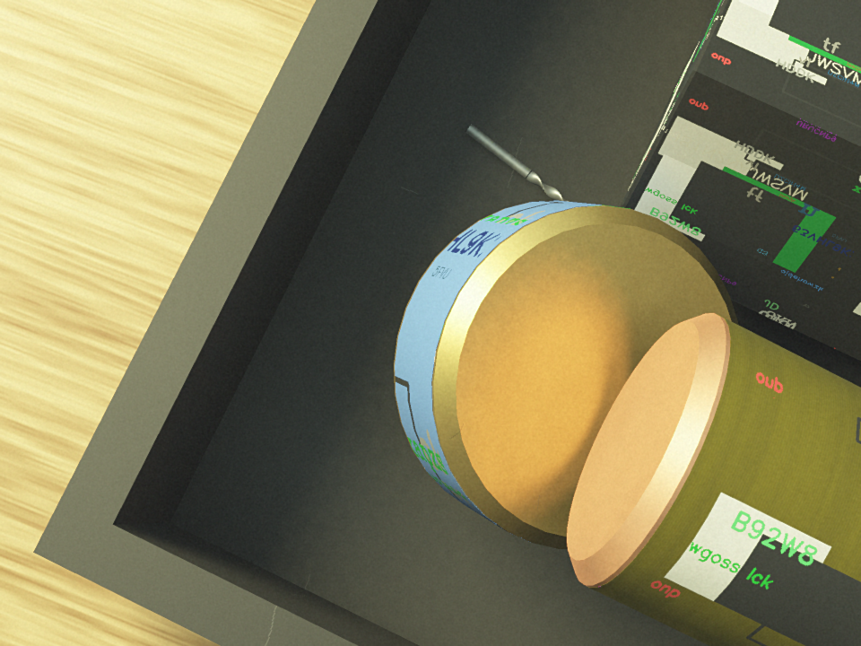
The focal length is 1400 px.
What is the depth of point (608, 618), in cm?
39.7
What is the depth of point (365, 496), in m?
0.402
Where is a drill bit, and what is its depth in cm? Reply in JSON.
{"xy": [512, 161], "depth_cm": 41.2}
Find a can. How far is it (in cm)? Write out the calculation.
Pixel: (537, 349)
Edge pixels: (439, 484), (645, 213)
Apparent size = √((645 − 439)² + (484 − 213)²) = 340 px
Real size ≈ 8.3 cm
Distance from the camera = focal length × real size / apparent size = 1400 × 8.3 / 340 = 34.2 cm
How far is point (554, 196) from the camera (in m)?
0.412
